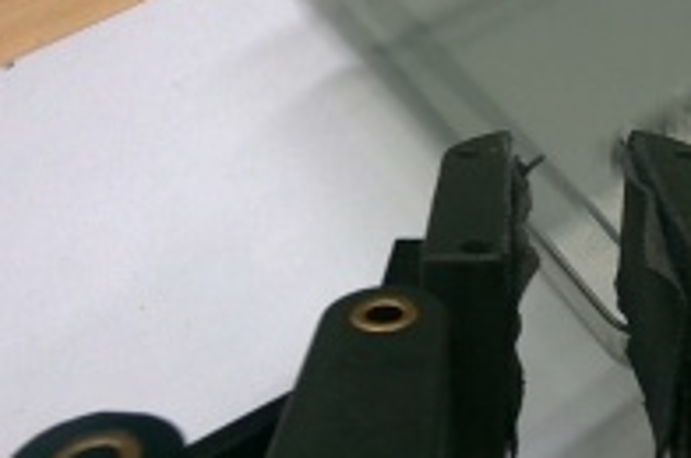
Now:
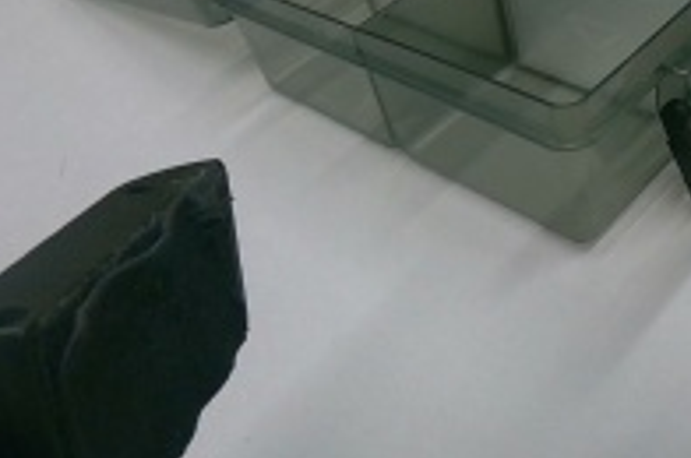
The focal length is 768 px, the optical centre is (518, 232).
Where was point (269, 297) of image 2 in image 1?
out of view
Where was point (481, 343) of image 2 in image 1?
out of view
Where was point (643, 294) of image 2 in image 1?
out of view
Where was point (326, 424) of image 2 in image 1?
out of view
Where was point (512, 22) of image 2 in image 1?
out of view
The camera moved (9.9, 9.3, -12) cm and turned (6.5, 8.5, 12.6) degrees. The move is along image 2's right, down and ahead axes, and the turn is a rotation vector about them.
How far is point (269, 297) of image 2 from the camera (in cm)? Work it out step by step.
Match in image 1: out of view, so can't triangulate
Depth by eye ~ 18.1 cm
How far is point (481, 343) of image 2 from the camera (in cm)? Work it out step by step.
Match in image 1: out of view, so can't triangulate
Depth by eye ~ 16.3 cm
